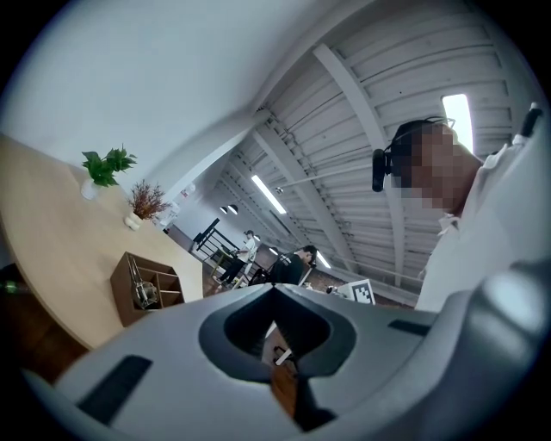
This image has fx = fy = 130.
Looking at this photo, is the surface at (x=283, y=158) or the surface at (x=329, y=144) farther from where the picture was taken?
[A] the surface at (x=329, y=144)
[B] the surface at (x=283, y=158)
[B] the surface at (x=283, y=158)
distance from camera to the surface at (x=228, y=184)?
[A] 4.46 m
[B] 6.75 m
[C] 2.95 m
[D] 1.95 m
[A] 4.46 m
Is it more than 2.2 m from the camera to the surface at (x=290, y=237)?
[A] No
[B] Yes
[B] Yes
